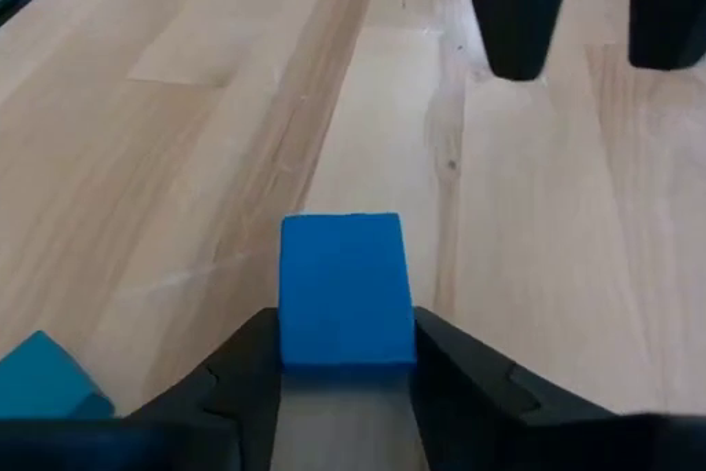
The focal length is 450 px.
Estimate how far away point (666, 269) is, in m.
0.12
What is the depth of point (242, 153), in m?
0.16
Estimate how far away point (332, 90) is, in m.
0.17
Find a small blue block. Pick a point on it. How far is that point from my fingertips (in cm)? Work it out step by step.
Where the fingertips would meet: at (340, 326), depth ≈ 10.9 cm
Small blue block: at (346, 317), depth ≈ 9.5 cm
Forward = object depth - fingertip depth = 9.5 - 10.9 = -1.4 cm
Right of the fingertips ≈ 0.0 cm
Down from the fingertips ≈ -0.4 cm
Straight-line distance = sqrt(forward^2 + right^2 + down^2) = sqrt((-1.4)^2 + 0.0^2 + (-0.4)^2) = 1.5 cm
